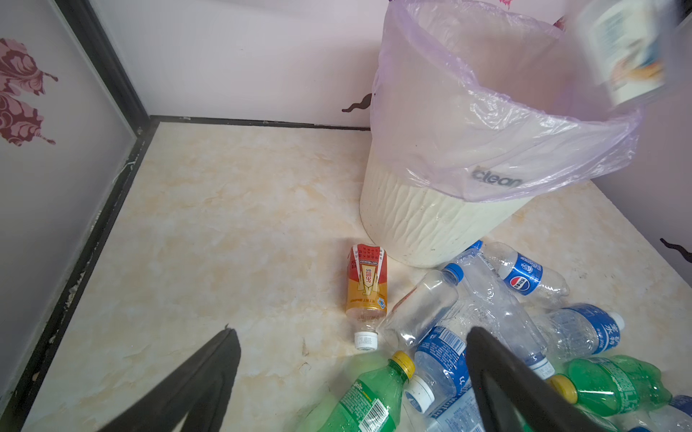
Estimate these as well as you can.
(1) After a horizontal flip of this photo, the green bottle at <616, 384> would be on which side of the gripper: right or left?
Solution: left
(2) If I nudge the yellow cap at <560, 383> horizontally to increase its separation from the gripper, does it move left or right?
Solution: right
